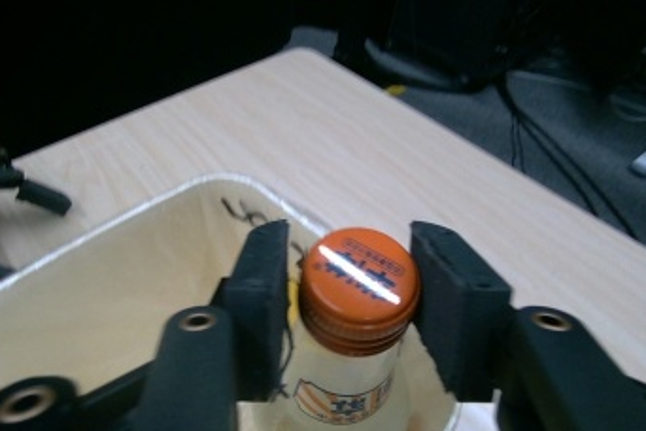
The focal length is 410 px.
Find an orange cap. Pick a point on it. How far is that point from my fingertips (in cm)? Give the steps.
Where the fingertips would meet: pixel (345, 250), depth ≈ 11.2 cm
Orange cap: pixel (359, 286), depth ≈ 8.6 cm
Ahead = object depth − fingertip depth = 8.6 − 11.2 = -2.6 cm
Right of the fingertips ≈ 0.1 cm
Down from the fingertips ≈ 0.6 cm
Distance = √(ahead² + right² + down²) = √((-2.6)² + 0.1² + 0.6²) = 2.7 cm
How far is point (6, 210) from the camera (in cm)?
37.3
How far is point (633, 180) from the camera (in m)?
1.359
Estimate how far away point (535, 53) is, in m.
1.816
